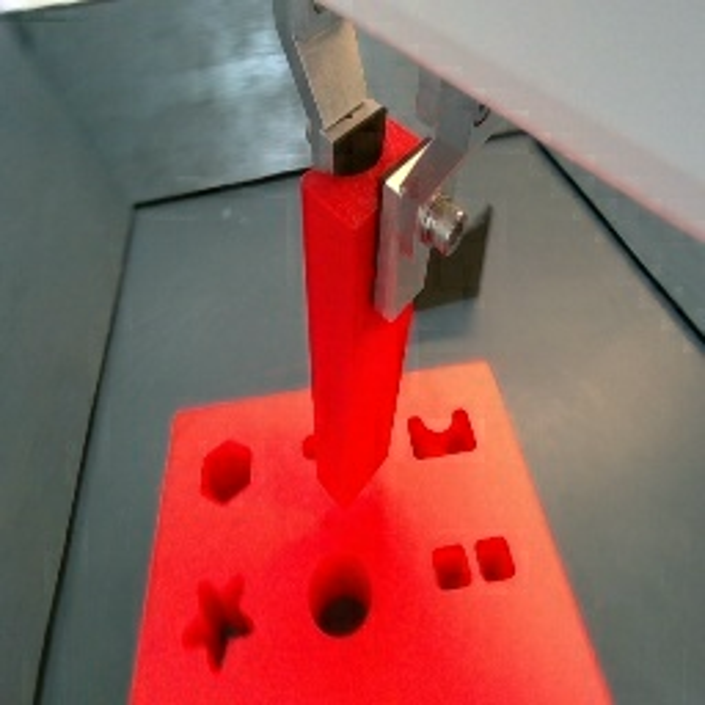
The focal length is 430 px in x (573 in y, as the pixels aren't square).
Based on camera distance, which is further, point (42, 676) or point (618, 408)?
point (618, 408)

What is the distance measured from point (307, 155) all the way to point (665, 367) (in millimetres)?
436

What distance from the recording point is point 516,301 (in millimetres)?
421

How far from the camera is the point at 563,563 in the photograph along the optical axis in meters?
0.285

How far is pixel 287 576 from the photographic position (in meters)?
0.240

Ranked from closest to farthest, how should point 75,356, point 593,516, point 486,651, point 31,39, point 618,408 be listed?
point 486,651 < point 593,516 < point 618,408 < point 75,356 < point 31,39

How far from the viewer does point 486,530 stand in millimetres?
248

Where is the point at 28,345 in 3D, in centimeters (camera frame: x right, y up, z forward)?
(-25.6, 0.6, 34.6)

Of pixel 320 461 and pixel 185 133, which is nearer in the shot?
pixel 320 461

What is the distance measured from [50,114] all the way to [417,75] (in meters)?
0.438

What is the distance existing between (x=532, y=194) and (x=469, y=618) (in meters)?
0.421

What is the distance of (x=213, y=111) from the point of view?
0.553 metres

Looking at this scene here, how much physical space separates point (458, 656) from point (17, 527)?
11.20 inches

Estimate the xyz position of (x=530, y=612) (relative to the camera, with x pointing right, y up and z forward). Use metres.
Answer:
(0.097, -0.100, 0.223)

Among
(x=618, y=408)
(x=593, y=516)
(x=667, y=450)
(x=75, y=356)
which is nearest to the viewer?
(x=593, y=516)

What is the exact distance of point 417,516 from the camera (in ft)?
0.836

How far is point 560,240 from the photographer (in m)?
0.468

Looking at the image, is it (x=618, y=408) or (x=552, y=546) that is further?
(x=618, y=408)

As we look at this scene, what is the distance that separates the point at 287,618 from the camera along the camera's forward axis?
0.749 feet

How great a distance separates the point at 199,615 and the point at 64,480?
16.4cm

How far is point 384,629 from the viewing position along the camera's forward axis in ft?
0.730

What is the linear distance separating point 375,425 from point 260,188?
0.418 metres

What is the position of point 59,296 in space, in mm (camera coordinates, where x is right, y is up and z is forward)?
(-262, 41, 392)
